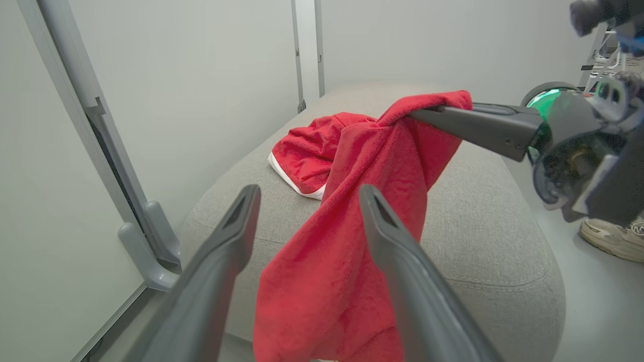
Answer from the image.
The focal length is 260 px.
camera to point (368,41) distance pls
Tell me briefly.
Close to 47.2 inches.
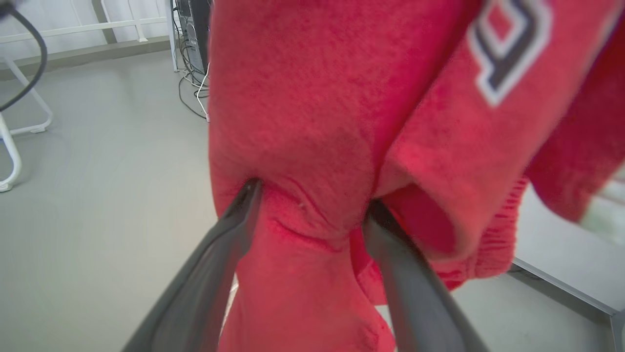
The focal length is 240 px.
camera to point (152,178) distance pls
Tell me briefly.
Close to 32.1 inches.
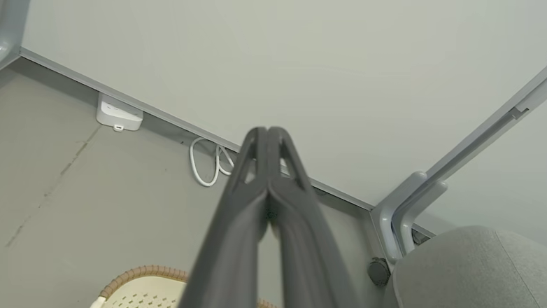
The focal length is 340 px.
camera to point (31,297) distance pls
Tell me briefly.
Close to 18.7 inches.
